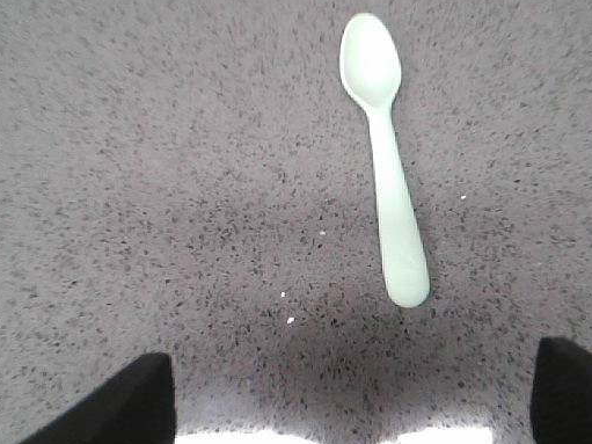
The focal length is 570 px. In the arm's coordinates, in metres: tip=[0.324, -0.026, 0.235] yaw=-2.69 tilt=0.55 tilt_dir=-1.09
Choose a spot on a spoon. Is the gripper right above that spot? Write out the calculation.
Spoon: pixel (370, 63)
Spot straight below the gripper: (348, 355)
Offset right in the picture ≈ 0.009 m
Offset up in the picture ≈ 0.152 m
Picture right, in the arm's axes = (cos(yaw), sin(yaw)) = (cos(-2.69), sin(-2.69)) = (-0.900, -0.436)
Picture up, in the arm's axes = (-sin(yaw), cos(yaw)) = (0.436, -0.900)
Move = offset right × picture right + offset up × picture up = 0.009 × (-0.900, -0.436) + 0.152 × (0.436, -0.900) = (0.058, -0.141) m
Target = tip + move = (0.324, -0.026) + (0.058, -0.141) = (0.382, -0.167) m
Distance to move = √(0.058² + (-0.141)²) = 0.152 m
Lined up (within 0.02 m)? 0.152 ≥ 0.02, so no
